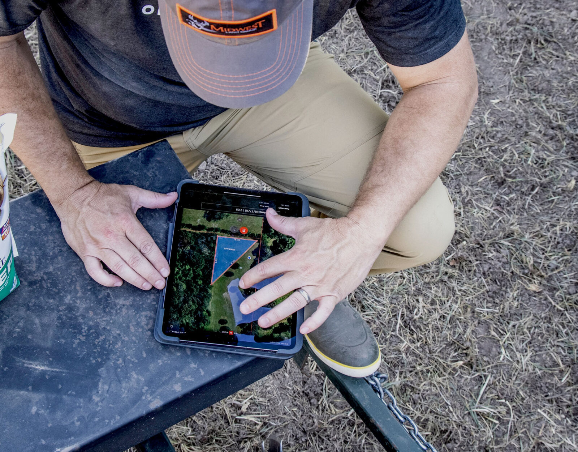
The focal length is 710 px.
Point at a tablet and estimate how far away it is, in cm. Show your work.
Position in the image: (220, 267)
Opposite edges: (222, 350), (227, 187)
Apparent span = sqrt((227 - 222)^2 + (350 - 187)^2) = 163 px
Physical span: about 22.2 cm
Distance = focal length * physical span / apparent span = 710 * 22.2 / 163 = 96.7 cm
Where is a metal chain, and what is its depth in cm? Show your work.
Position in the image: (397, 410)
Opposite edges: (371, 375), (431, 451)
Apparent span = sqrt((431 - 371)^2 + (451 - 375)^2) = 97 px
Physical span: about 14.7 cm
Distance = focal length * physical span / apparent span = 710 * 14.7 / 97 = 107.6 cm
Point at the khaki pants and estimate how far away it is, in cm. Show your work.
Position in the image: (314, 155)
Opposite edges: (74, 143), (452, 210)
Apparent span = sqrt((452 - 74)^2 + (210 - 143)^2) = 384 px
Physical span: about 62.3 cm
Distance = focal length * physical span / apparent span = 710 * 62.3 / 384 = 115.2 cm
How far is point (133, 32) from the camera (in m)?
0.944
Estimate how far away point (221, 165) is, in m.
1.556
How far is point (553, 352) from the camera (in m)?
1.409
